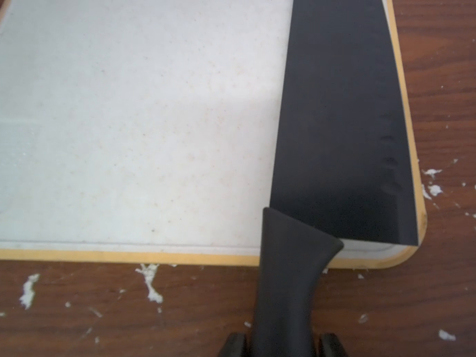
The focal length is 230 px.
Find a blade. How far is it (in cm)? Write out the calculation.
Position in the image: (342, 143)
Edges: (279, 122), (405, 122)
Size in pixels = 405 − 279 = 126 px
Real size ≈ 6.9 cm
Distance = focal length × real size ÷ size in pixels = 230 × 6.9 ÷ 126 = 12.6 cm
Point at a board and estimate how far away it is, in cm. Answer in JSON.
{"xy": [114, 125], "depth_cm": 13.5}
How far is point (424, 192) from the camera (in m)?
0.127
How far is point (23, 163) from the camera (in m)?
0.129
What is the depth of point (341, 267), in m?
0.113
